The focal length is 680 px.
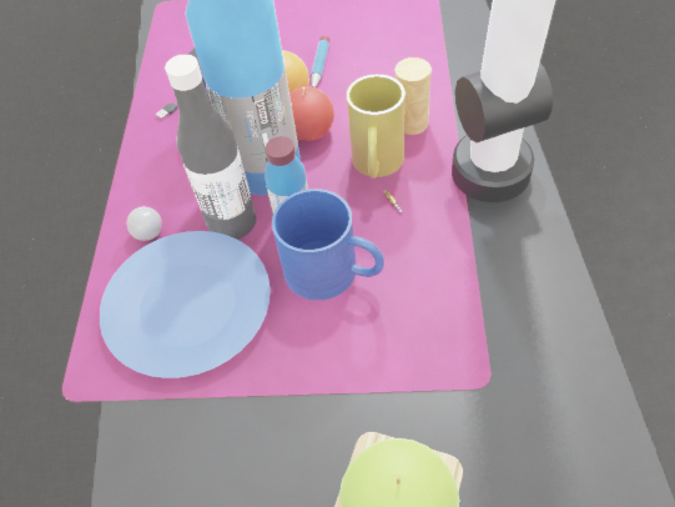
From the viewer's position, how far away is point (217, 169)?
0.710m

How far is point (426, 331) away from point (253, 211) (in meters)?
0.250

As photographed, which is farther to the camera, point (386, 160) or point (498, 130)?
point (386, 160)

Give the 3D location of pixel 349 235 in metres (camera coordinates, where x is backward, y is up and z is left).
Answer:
(-0.696, 0.018, -0.013)

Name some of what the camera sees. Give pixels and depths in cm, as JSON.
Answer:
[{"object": "ball", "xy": [144, 224], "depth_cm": 78.6}, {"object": "plate", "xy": [185, 304], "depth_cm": 75.4}, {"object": "mug", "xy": [315, 230], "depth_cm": 77.6}, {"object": "marker", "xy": [320, 60], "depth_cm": 96.1}]

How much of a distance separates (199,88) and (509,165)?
1.185 ft

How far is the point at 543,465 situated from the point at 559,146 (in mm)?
1376

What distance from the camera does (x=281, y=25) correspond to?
103.9 cm

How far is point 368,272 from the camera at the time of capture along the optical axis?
0.730 meters

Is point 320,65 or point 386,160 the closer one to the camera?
point 386,160

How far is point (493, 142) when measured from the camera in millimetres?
756

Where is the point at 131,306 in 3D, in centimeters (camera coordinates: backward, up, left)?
(-75.3, -5.9, 22.7)

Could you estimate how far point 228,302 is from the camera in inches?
29.54

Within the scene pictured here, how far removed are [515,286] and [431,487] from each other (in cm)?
34.0

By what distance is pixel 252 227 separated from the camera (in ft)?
2.666

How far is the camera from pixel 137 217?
78.6 cm

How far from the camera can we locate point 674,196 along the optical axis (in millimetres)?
1723
